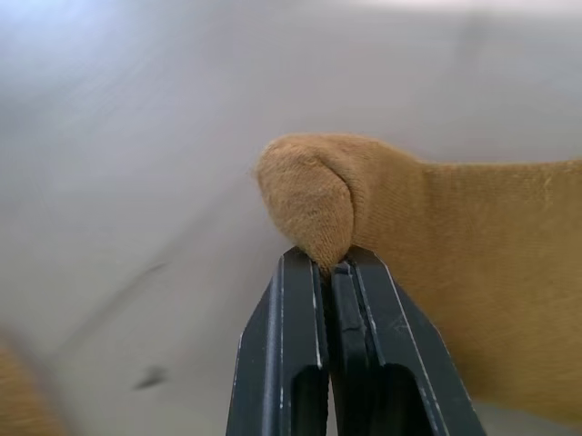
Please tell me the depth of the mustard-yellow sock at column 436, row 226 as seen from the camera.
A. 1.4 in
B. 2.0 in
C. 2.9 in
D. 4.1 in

D. 4.1 in

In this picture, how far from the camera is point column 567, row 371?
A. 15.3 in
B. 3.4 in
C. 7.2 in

B. 3.4 in

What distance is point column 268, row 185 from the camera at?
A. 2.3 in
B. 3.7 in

B. 3.7 in

